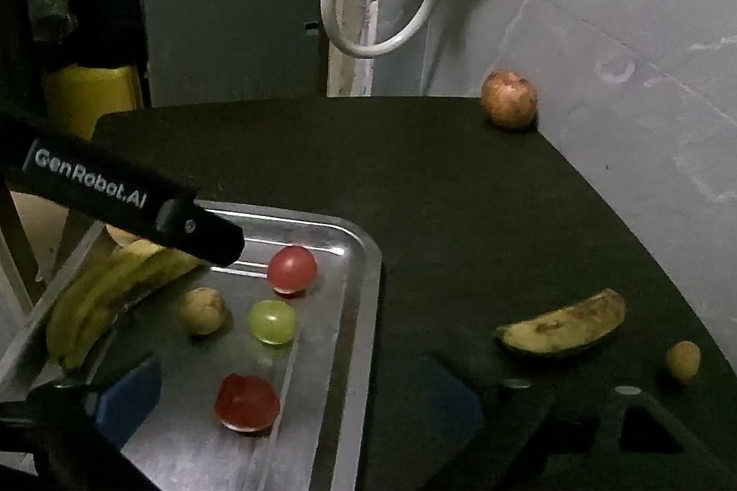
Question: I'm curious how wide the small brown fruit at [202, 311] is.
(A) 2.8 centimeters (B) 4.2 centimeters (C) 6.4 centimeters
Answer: A

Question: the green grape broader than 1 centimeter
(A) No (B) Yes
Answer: B

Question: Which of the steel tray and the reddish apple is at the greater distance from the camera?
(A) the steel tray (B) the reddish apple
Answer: B

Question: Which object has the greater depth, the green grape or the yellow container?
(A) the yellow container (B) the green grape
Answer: A

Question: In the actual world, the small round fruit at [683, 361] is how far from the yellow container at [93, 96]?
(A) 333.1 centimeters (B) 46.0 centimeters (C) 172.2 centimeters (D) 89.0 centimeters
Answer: C

